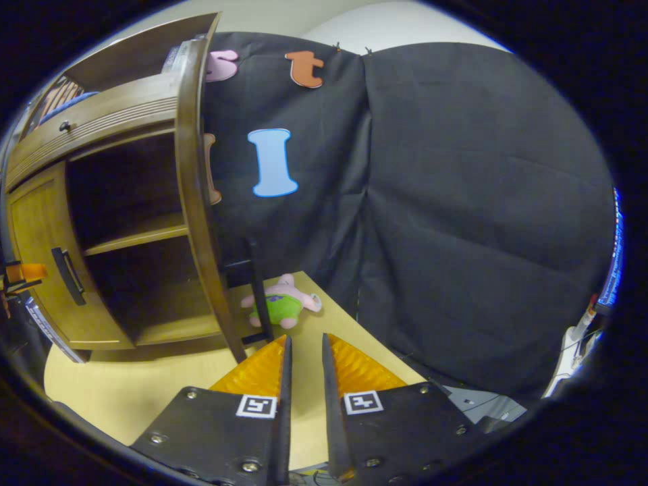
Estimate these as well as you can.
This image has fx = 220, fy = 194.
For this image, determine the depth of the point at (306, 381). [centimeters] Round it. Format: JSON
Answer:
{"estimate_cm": 38}
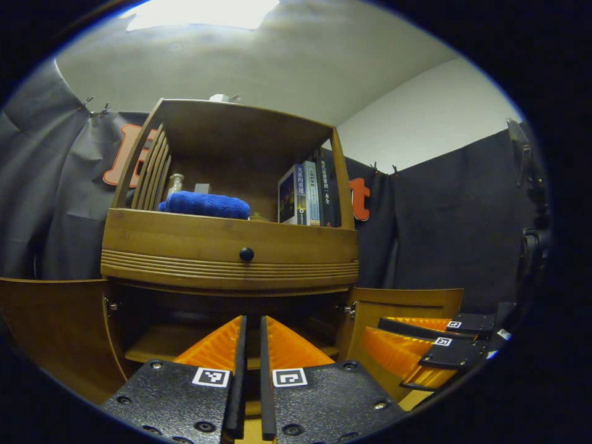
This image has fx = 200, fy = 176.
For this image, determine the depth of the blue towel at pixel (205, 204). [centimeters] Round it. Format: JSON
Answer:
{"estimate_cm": 36}
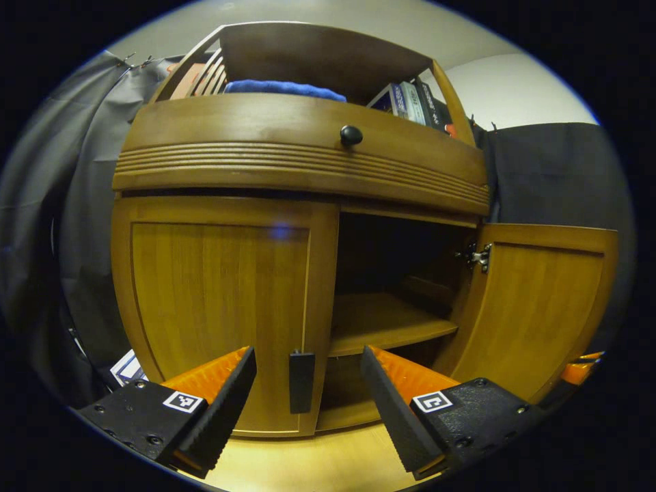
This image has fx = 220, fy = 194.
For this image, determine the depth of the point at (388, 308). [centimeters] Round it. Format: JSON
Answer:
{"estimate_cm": 44}
